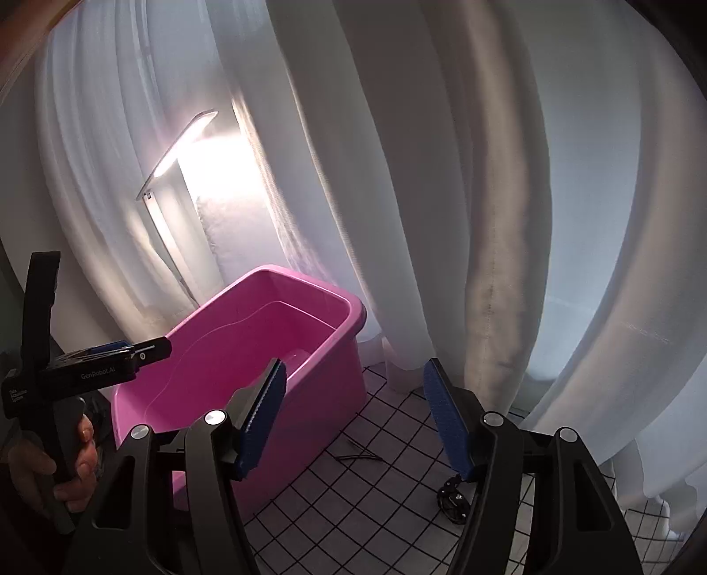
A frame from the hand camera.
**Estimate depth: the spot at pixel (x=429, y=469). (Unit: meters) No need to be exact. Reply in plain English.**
The camera sees the spot at pixel (x=429, y=469) at a depth of 0.31 m.

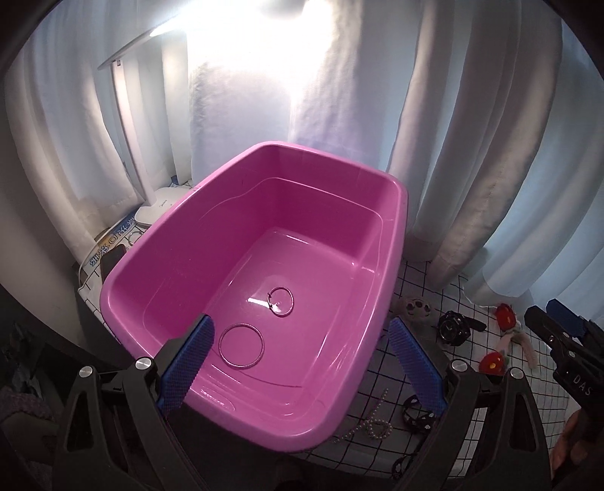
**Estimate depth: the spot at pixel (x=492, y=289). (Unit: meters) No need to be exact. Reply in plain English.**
The camera sees the spot at pixel (x=492, y=289) at a depth of 0.34 m.

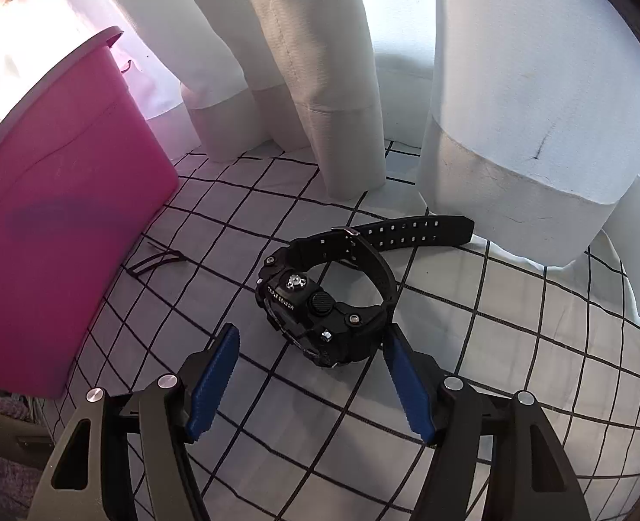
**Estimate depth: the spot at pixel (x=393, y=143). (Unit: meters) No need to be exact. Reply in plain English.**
The camera sees the spot at pixel (x=393, y=143) at a depth of 0.22 m.

